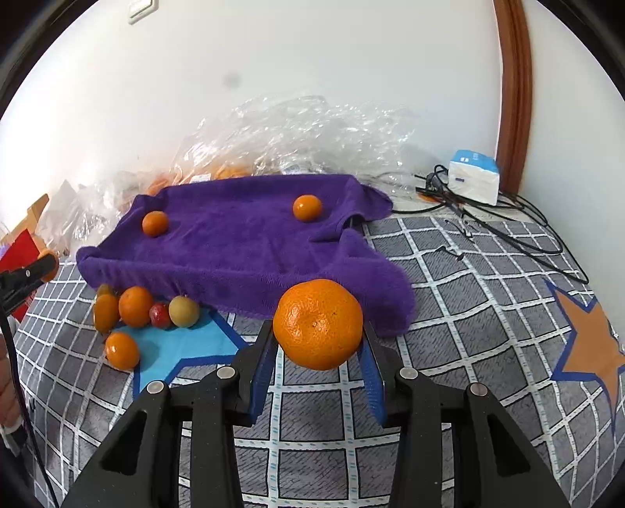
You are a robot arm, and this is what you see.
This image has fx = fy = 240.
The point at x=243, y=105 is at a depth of 37.8 centimeters.
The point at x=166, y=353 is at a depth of 15.8 centimeters.
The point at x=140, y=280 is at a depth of 19.1 centimeters.
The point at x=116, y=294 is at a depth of 20.4 centimeters.
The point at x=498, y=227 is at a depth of 25.9 centimeters.
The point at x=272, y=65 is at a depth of 32.9 centimeters.
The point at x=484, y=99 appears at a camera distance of 32.8 centimeters.
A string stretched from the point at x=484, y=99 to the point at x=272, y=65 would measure 44.1 centimeters.
